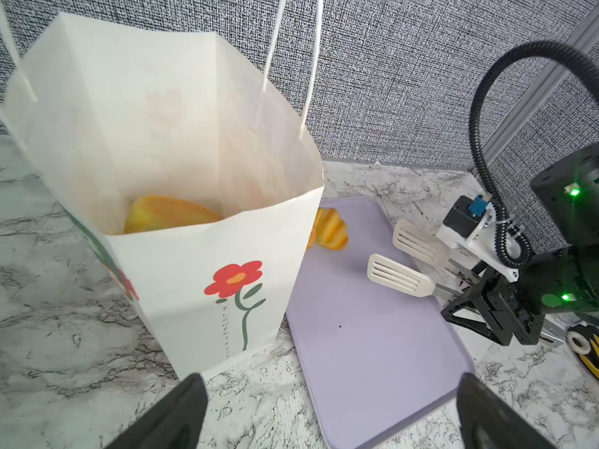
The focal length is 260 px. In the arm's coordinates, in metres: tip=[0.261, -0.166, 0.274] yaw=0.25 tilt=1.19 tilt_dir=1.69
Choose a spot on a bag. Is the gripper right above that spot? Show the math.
Bag: at (187, 262)
Going straight down, the gripper lands at: (254, 443)
Error right in the image ≈ -0.067 m
Error up in the image ≈ 0.055 m
Image right, in the arm's axes = (cos(yaw), sin(yaw)) = (cos(0.25), sin(0.25)) = (0.969, 0.247)
Image up, in the arm's axes = (-sin(yaw), cos(yaw)) = (-0.247, 0.969)
Move = error right * image right + error up * image up = -0.067 * (0.969, 0.247) + 0.055 * (-0.247, 0.969) = (-0.079, 0.037) m
Target = tip + move = (0.261, -0.166) + (-0.079, 0.037) = (0.182, -0.129) m
Length of the move = sqrt((-0.079)^2 + 0.037^2) = 0.087 m
Lined up (within 0.02 m)? 0.087 >= 0.02, so no
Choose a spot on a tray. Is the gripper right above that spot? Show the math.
Tray: at (368, 364)
Going straight down, the gripper lands at: (254, 443)
Error right in the image ≈ 0.143 m
Error up in the image ≈ 0.087 m
Image right, in the arm's axes = (cos(yaw), sin(yaw)) = (cos(0.25), sin(0.25)) = (0.969, 0.247)
Image up, in the arm's axes = (-sin(yaw), cos(yaw)) = (-0.247, 0.969)
Move = error right * image right + error up * image up = 0.143 * (0.969, 0.247) + 0.087 * (-0.247, 0.969) = (0.117, 0.120) m
Target = tip + move = (0.261, -0.166) + (0.117, 0.120) = (0.378, -0.046) m
Length of the move = sqrt(0.117^2 + 0.120^2) = 0.168 m
Lined up (within 0.02 m)? 0.168 >= 0.02, so no
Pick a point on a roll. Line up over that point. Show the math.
Roll: at (330, 233)
Going straight down, the gripper lands at: (254, 443)
Error right in the image ≈ 0.077 m
Error up in the image ≈ 0.270 m
Image right, in the arm's axes = (cos(yaw), sin(yaw)) = (cos(0.25), sin(0.25)) = (0.969, 0.247)
Image up, in the arm's axes = (-sin(yaw), cos(yaw)) = (-0.247, 0.969)
Move = error right * image right + error up * image up = 0.077 * (0.969, 0.247) + 0.270 * (-0.247, 0.969) = (0.008, 0.281) m
Target = tip + move = (0.261, -0.166) + (0.008, 0.281) = (0.269, 0.115) m
Length of the move = sqrt(0.008^2 + 0.281^2) = 0.281 m
Already lined up (within 0.02 m)? 0.281 >= 0.02, so no
